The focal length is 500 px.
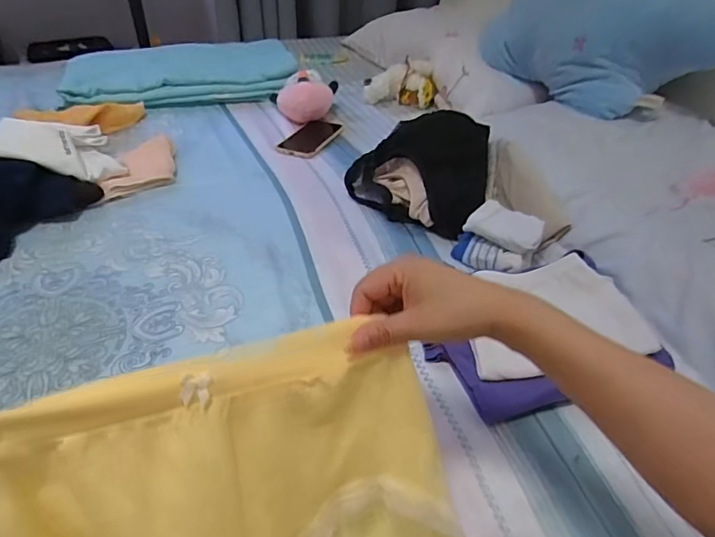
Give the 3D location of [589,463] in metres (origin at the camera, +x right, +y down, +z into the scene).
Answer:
(0.219, 0.184, 0.472)

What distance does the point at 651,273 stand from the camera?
60.4cm

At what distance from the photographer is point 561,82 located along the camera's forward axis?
2.859ft

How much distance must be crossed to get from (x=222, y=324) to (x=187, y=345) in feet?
0.150

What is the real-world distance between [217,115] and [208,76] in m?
0.119

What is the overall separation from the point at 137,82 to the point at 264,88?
262 millimetres

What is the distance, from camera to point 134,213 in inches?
29.33

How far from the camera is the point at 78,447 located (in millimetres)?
296

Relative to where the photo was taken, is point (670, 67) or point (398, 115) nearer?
point (670, 67)

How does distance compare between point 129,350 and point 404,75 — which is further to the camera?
point 404,75

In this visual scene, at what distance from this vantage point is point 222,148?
0.900 meters

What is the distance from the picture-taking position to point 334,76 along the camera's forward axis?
1.252m

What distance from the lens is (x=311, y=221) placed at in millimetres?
744

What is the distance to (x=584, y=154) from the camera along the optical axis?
2.450 feet

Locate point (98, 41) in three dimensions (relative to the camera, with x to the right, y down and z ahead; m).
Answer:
(-1.000, -0.872, 1.928)

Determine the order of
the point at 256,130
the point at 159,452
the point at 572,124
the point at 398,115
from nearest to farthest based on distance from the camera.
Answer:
the point at 159,452 → the point at 572,124 → the point at 256,130 → the point at 398,115

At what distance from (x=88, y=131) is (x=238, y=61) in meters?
0.414

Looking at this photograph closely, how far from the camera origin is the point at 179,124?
98.4 cm

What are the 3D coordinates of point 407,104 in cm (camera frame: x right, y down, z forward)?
(10.9, -35.8, 109.4)

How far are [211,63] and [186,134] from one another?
0.266 m

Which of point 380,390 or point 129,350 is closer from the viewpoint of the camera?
point 380,390

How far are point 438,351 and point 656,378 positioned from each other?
273mm

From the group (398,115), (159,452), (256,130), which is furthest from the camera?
(398,115)
